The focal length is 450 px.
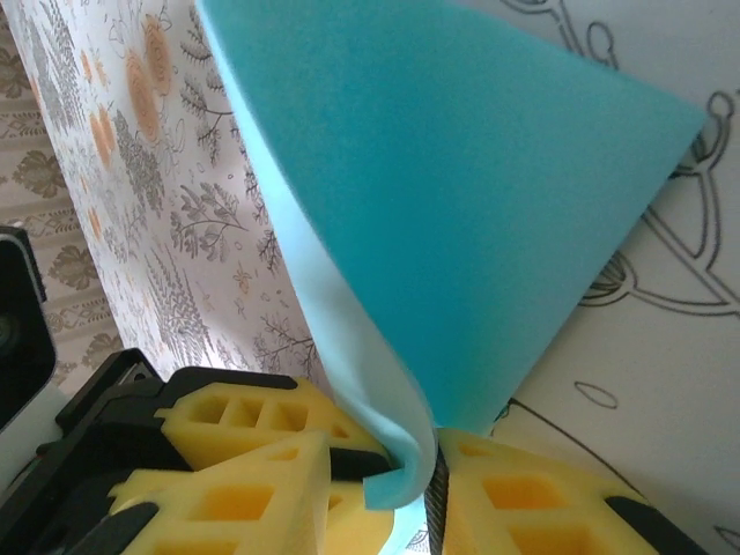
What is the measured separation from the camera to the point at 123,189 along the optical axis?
0.318m

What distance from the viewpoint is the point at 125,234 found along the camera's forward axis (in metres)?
0.364

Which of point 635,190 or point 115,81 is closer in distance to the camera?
point 635,190

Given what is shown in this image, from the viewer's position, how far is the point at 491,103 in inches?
2.51

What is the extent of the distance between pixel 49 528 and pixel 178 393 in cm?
4.2

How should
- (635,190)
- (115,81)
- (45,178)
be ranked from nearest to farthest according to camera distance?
(635,190), (115,81), (45,178)

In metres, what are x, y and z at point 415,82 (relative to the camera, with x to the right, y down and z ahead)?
(0.006, -0.029, 0.068)

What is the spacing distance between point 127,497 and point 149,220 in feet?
0.691

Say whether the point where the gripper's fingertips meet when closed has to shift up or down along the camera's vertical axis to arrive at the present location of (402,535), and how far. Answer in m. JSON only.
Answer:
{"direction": "down", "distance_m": 0.036}

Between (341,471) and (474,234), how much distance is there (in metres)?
0.070

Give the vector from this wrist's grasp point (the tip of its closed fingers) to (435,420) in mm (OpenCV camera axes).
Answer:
(11, -7, -2)

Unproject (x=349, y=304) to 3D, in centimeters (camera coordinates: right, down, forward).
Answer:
(-0.4, 0.5, 8.1)

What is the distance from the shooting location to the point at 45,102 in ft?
1.709

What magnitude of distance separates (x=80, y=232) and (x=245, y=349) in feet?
2.037

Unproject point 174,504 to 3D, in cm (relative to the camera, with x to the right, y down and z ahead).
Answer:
(-2.8, 3.2, 6.2)

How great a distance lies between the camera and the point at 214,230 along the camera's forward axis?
0.627ft

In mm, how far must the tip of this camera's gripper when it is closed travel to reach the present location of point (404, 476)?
10

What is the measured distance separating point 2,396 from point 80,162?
41.8 centimetres

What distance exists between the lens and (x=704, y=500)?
0.063 meters

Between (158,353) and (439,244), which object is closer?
(439,244)

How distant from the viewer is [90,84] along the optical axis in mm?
298

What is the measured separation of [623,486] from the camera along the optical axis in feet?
0.214

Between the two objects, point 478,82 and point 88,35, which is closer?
point 478,82

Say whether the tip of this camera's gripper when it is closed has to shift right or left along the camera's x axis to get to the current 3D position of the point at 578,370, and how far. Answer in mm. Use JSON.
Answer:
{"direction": "right", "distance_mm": 32}

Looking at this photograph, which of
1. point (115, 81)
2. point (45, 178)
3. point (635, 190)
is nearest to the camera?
point (635, 190)

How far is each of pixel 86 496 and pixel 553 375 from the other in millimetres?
114

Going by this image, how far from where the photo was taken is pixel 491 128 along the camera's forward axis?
6.5 centimetres
